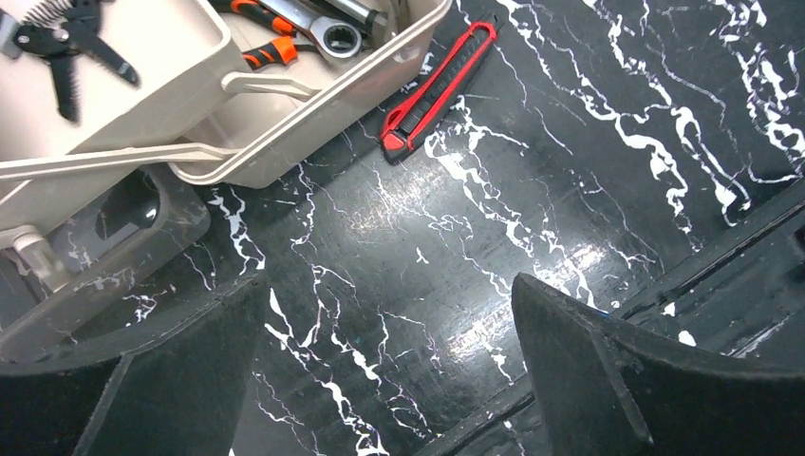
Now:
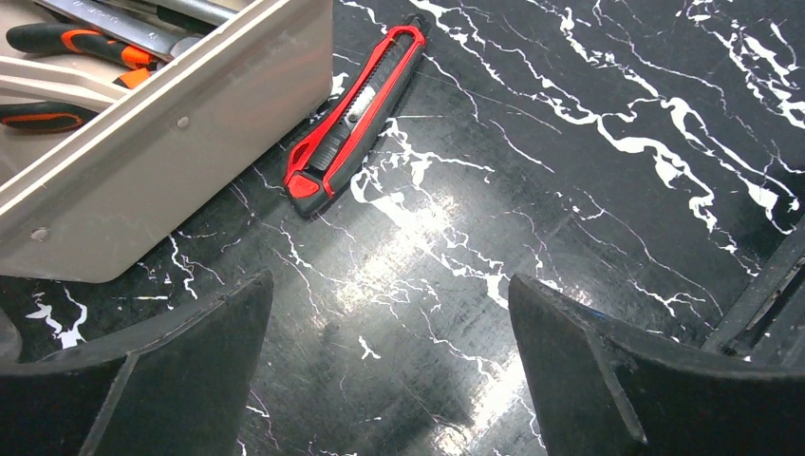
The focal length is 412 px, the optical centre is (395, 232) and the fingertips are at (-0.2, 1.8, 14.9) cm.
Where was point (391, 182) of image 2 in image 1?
[453, 145]
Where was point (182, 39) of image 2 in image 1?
[318, 18]
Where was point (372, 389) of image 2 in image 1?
[420, 281]
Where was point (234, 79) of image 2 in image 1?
[369, 77]
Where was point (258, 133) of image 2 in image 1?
[367, 98]
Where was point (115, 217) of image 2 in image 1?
[280, 152]
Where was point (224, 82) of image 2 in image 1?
[364, 80]
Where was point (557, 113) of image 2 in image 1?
[587, 108]
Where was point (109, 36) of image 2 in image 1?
[264, 7]
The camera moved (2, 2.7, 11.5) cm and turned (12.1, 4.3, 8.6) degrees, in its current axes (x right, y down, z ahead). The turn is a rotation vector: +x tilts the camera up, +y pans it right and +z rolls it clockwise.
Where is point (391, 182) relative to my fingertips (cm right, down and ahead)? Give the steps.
Same point in image 1: (453, 145)
Lens distortion: small
Corrected for the turn = (453, 145) rotated by (-12.1, -4.3, -8.6) degrees = (414, 228)
Parallax in y = 228 - 182 = 46 px
Pixels from centre = 228 - 232 = -4 px
Depth = (focal length · move down - pixels from centre · move ahead) / parallax = (412 · 2.7 - (-4) · 11.5) / 46 = (1112.4 - (-46)) / 46 = 1158.4 / 46 = 25.2 cm
Right of the camera = (x - centre x) · depth / focal length = (391 - 395) · 25.2 / 412 = -0.2 cm
Down from the camera = (y - centre y) · depth / focal length = (182 - 232) · 25.2 / 412 = -3.1 cm
From the fingertips = (right, down, depth) - fingertips = (-0.2, -3.1, 25.2) - (-0.2, 1.8, 14.9) = (0.0, -4.9, 10.3) cm
If I closed now, would that point be between the fingertips? no
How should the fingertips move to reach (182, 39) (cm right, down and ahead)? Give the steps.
Same point in image 1: (318, 18)
Lens distortion: small
Corrected for the turn = (318, 18) rotated by (-12.1, -4.3, -8.6) degrees = (270, 131)
Parallax in y = 131 - 39 = 92 px
Pixels from centre = 131 - 232 = -101 px
Depth = (focal length · move down - pixels from centre · move ahead) / parallax = (412 · 2.7 - (-101) · 11.5) / 92 = (1112.4 - (-1161.5)) / 92 = 2273.9 / 92 = 24.7 cm
Right of the camera ≈ -12.9 cm
Down from the camera ≈ -11.7 cm
From the fingertips = (right, down, depth) - fingertips = (-12.9, -11.7, 24.7) - (-0.2, 1.8, 14.9) = (-12.7, -13.5, 9.8) cm
If I closed now, would that point be between the fingertips? no
